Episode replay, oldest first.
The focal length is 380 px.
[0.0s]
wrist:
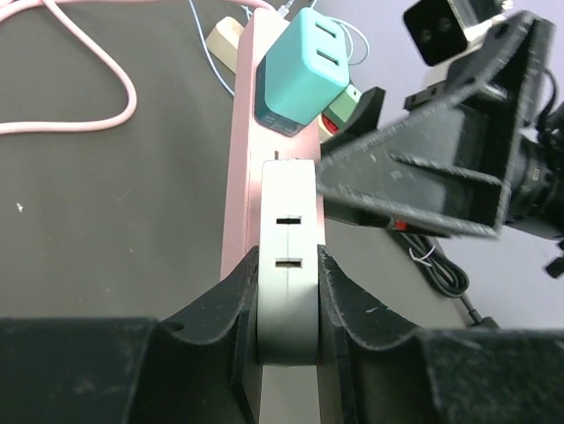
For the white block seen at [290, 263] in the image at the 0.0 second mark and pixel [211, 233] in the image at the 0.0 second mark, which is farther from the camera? My answer is pixel [211, 233] in the image at the 0.0 second mark.
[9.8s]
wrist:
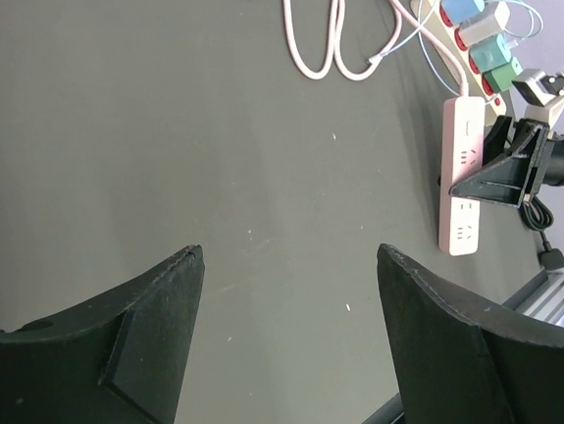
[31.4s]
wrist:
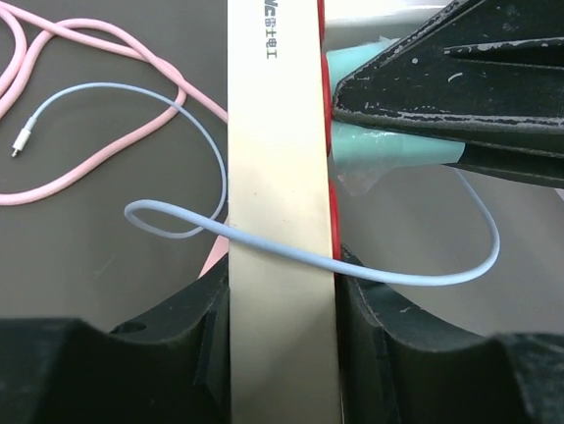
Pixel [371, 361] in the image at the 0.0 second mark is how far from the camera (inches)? Close to 1.8 inches.
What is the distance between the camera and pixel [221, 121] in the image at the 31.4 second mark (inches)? The camera is 12.7 inches from pixel [221, 121] in the image at the 31.4 second mark.
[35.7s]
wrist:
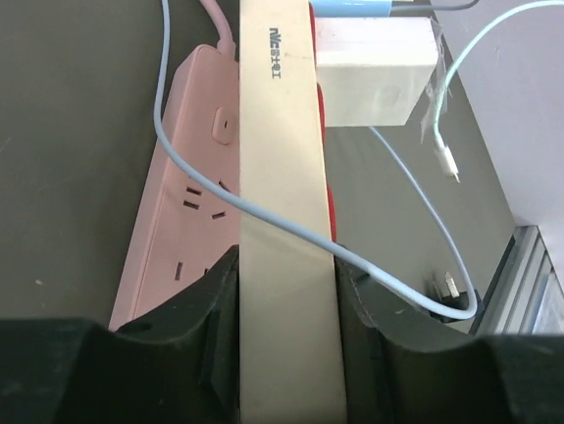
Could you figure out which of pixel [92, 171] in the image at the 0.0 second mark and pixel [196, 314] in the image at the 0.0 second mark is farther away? Pixel [92, 171] in the image at the 0.0 second mark is further away.
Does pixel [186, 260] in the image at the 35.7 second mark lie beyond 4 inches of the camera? yes
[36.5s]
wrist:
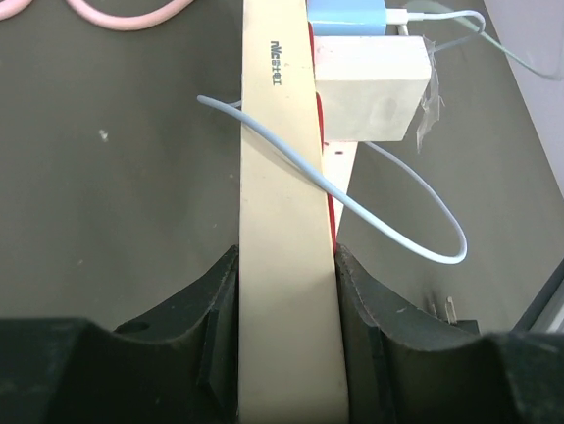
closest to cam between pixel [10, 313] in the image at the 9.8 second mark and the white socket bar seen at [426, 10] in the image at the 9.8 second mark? Pixel [10, 313] in the image at the 9.8 second mark is the nearer one.
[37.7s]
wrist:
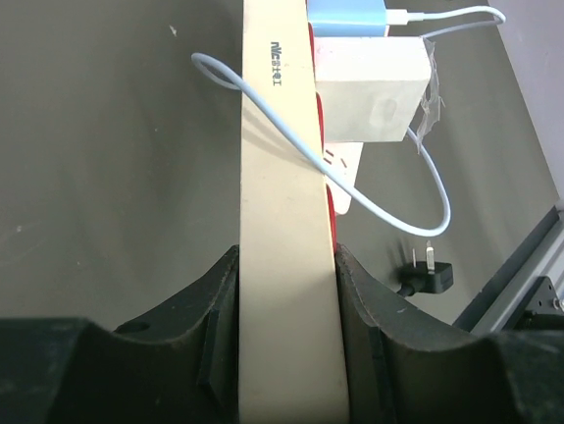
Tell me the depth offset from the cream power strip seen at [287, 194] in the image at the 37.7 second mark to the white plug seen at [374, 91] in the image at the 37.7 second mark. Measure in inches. Roughly 2.4 inches farther from the camera.
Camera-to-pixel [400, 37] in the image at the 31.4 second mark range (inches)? Roughly 6.0 inches.
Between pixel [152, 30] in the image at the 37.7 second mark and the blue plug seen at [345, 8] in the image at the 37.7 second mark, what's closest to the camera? The blue plug seen at [345, 8] in the image at the 37.7 second mark, it seems.
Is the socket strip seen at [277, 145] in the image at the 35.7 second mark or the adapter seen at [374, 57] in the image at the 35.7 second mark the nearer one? The socket strip, by the look of it.
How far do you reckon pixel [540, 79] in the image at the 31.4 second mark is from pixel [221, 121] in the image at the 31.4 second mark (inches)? ~10.2 inches
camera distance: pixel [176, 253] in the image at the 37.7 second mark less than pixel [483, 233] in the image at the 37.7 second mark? yes
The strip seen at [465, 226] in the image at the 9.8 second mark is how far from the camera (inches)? That's 19.5 inches.
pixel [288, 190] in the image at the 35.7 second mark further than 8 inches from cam no
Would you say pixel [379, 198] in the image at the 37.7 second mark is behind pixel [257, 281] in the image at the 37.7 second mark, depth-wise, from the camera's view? yes
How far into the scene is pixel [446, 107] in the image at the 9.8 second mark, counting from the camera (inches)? Around 19.0 inches.
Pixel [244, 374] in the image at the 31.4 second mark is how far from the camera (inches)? Looks like 4.0 inches.
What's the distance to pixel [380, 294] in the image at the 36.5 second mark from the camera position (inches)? Looks like 3.8 inches.
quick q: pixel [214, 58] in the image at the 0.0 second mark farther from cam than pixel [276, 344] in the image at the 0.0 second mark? yes
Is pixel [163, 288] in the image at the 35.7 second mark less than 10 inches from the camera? yes
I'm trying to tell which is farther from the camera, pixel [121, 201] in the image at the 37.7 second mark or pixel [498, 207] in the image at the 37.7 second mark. Pixel [498, 207] in the image at the 37.7 second mark is the farther one.
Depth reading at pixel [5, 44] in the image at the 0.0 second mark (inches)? The camera is 11.8 inches from pixel [5, 44] in the image at the 0.0 second mark.
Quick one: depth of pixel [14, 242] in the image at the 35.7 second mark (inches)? Around 5.8 inches.
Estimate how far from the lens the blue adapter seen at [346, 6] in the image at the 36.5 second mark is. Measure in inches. Roughly 7.7 inches.
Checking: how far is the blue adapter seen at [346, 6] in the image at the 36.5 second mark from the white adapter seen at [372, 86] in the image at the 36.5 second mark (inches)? Roughly 2.0 inches.
